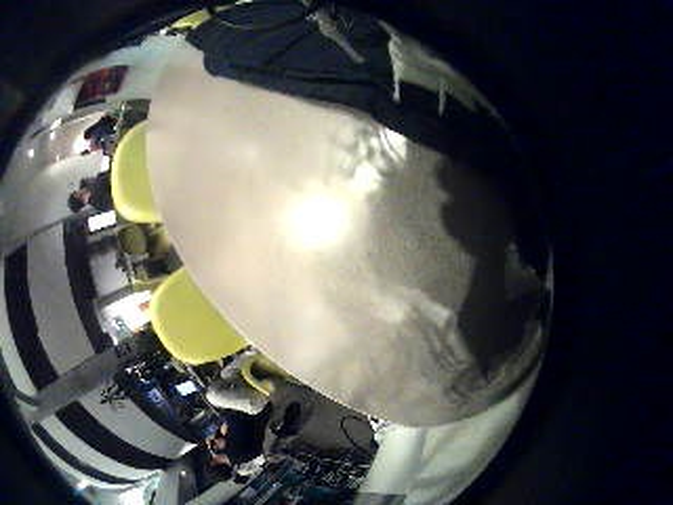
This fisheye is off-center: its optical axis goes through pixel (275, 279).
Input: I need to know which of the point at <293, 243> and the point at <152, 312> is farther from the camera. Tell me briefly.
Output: the point at <152, 312>
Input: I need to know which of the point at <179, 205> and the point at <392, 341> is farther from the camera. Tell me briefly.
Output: the point at <179, 205>
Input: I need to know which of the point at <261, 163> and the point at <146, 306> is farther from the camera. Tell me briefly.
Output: the point at <146, 306>
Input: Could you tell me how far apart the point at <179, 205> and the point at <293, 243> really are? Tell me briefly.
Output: ~16.8 centimetres
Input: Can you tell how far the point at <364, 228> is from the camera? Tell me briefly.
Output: 6.6 centimetres or so.
